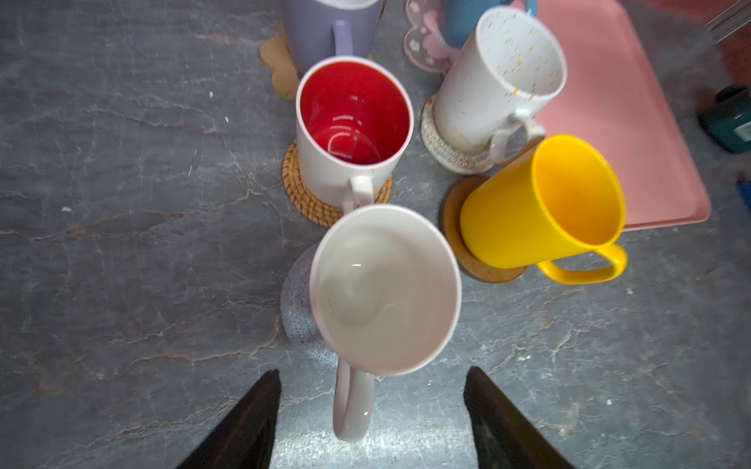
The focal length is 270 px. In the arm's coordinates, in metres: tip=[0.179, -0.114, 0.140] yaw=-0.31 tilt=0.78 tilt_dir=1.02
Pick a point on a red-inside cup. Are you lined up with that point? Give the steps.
Red-inside cup: at (353, 101)
Spot straight below the gripper: (357, 371)
Error right in the picture ≈ 0.006 m
Error up in the picture ≈ 0.186 m
Picture right, in the arm's axes = (cos(yaw), sin(yaw)) = (cos(-0.31), sin(-0.31)) = (0.952, -0.305)
Picture up, in the arm's axes = (-sin(yaw), cos(yaw)) = (0.305, 0.952)
Move = error right × picture right + error up × picture up = 0.006 × (0.952, -0.305) + 0.186 × (0.305, 0.952) = (0.062, 0.175) m
Target = tip + move = (0.179, -0.114) + (0.062, 0.175) = (0.241, 0.061) m
Distance to move = √(0.062² + 0.175²) = 0.186 m
Lined up (within 0.02 m)? 0.186 ≥ 0.02, so no
